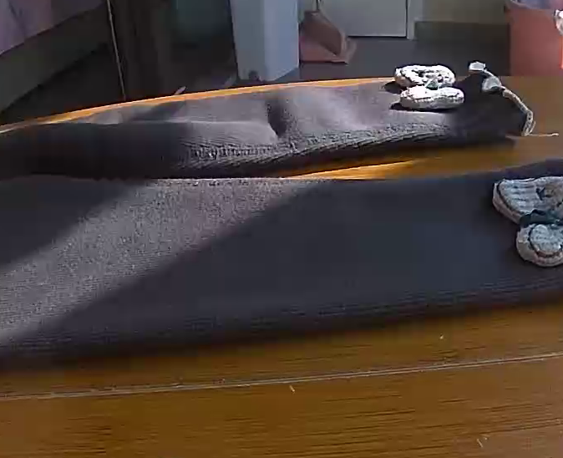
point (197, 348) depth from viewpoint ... 0.2 m
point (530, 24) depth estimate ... 1.8 m
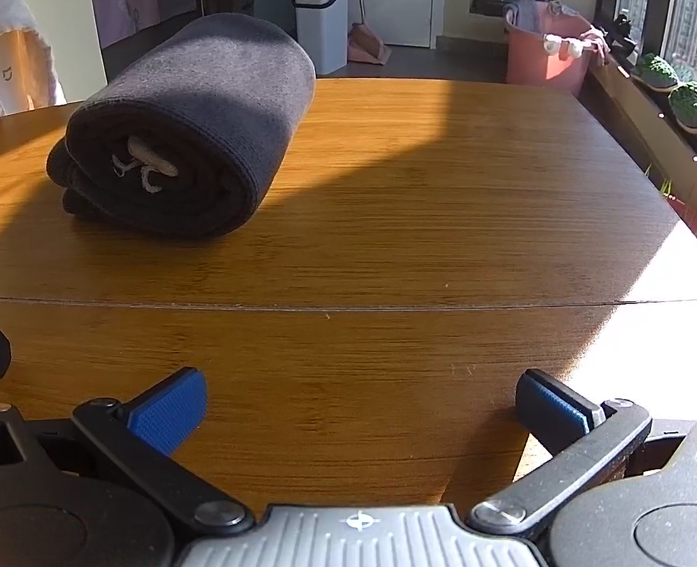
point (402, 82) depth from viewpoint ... 0.4 m
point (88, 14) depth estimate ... 0.8 m
